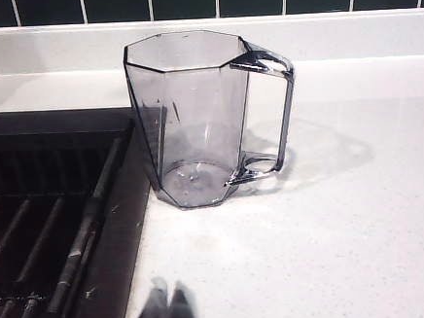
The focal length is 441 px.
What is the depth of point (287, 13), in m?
0.517
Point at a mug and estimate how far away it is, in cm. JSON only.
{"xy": [201, 118], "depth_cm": 26.4}
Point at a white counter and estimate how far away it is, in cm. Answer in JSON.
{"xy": [380, 216], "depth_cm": 28.3}
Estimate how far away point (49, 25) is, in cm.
52.1
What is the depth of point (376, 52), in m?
0.527
